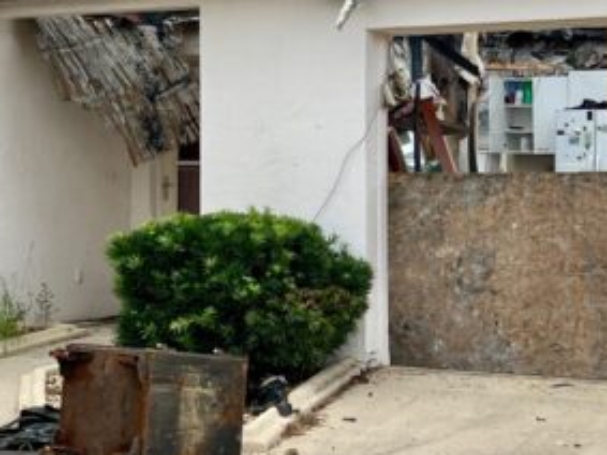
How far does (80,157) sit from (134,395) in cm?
640

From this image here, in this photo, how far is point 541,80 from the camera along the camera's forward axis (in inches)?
885

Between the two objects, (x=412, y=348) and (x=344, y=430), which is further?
(x=412, y=348)

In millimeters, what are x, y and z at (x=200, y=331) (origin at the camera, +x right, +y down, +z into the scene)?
(-695, 701, 8830)

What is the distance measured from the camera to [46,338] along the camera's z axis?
11.2 metres

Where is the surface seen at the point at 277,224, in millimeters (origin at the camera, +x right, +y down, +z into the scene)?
(-180, -23, 9117)

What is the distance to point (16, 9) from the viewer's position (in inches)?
425

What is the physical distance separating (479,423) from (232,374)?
2303 mm

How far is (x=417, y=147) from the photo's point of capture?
490 inches

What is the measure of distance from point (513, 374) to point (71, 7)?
4615 millimetres

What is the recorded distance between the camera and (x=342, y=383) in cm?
927

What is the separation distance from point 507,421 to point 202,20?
4036mm

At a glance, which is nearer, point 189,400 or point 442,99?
point 189,400

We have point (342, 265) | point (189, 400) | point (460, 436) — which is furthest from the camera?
point (342, 265)

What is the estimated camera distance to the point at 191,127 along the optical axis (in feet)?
40.6

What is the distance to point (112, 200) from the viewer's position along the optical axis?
12979 mm

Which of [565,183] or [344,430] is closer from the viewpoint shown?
[344,430]

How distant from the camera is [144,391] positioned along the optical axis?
20.7 ft

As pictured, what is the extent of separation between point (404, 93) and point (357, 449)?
3.91 metres

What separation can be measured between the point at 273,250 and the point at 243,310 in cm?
47

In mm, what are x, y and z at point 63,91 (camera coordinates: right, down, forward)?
(-2233, -1266, 12022)

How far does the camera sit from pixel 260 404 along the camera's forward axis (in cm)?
845

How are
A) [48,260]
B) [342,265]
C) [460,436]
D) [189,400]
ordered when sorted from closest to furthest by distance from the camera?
[189,400] → [460,436] → [342,265] → [48,260]
